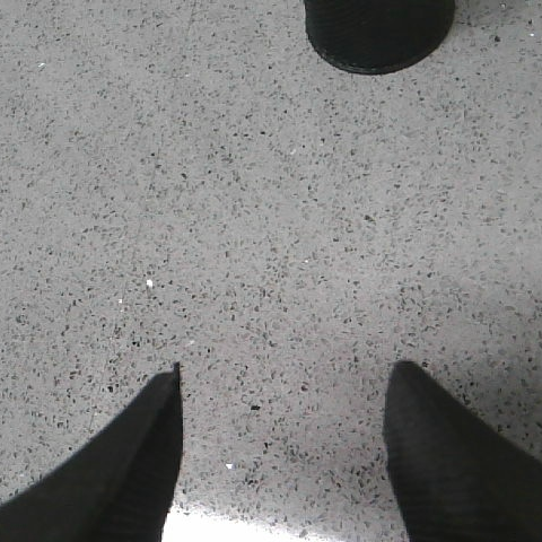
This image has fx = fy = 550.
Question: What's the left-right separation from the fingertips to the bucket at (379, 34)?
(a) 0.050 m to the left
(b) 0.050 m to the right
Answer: b

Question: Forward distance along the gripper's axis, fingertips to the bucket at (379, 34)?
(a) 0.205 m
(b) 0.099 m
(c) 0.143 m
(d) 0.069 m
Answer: a

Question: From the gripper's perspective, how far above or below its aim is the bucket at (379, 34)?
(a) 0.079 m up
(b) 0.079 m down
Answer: a

